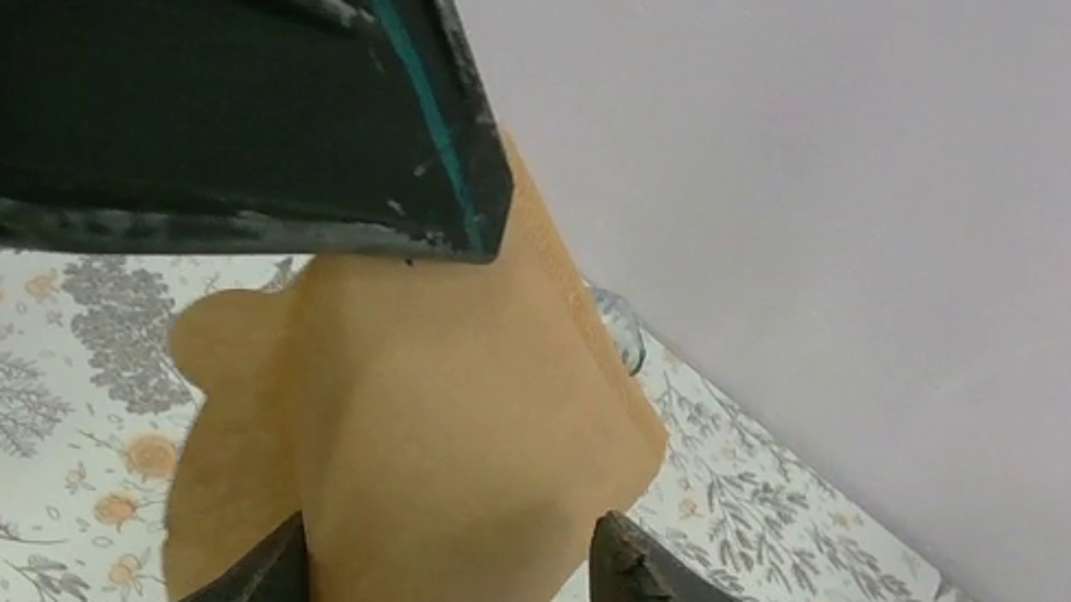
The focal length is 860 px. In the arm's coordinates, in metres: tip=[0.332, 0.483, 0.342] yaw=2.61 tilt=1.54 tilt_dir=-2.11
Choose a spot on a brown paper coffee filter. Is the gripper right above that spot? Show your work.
Brown paper coffee filter: pixel (452, 419)
Going straight down, the gripper lands at: (457, 533)
Gap right in the picture ≈ -0.008 m
Gap up in the picture ≈ 0.004 m
Picture right, in the arm's axes = (cos(yaw), sin(yaw)) = (cos(2.61), sin(2.61)) = (-0.862, 0.507)
Picture up, in the arm's axes = (-sin(yaw), cos(yaw)) = (-0.507, -0.862)
Move = gap right × picture right + gap up × picture up = -0.008 × (-0.862, 0.507) + 0.004 × (-0.507, -0.862) = (0.005, -0.008) m
Goal = tip + move = (0.332, 0.483) + (0.005, -0.008) = (0.337, 0.475) m
Length of the move = √(0.005² + (-0.008)²) = 0.009 m
Lined up (within 0.02 m)? 0.009 < 0.02, so yes
